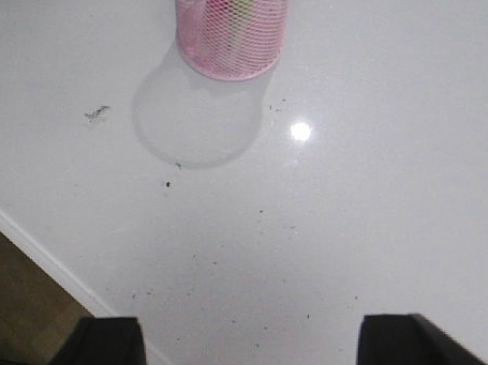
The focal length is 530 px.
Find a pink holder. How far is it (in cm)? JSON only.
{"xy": [232, 14], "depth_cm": 32.8}
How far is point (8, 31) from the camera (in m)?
0.396
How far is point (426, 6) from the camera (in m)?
0.434
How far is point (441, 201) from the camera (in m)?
0.365
